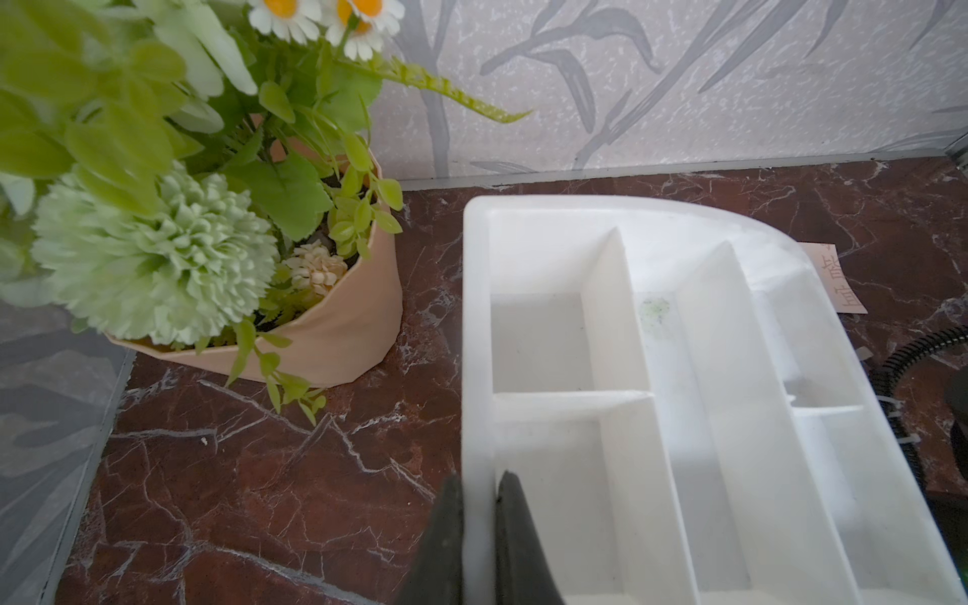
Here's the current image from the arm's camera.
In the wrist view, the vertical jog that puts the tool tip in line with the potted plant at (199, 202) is 64 millimetres up.
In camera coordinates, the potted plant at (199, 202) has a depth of 115 millimetres.
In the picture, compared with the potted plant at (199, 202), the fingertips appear lower.
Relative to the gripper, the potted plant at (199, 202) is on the left.
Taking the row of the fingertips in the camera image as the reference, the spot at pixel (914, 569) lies below it.
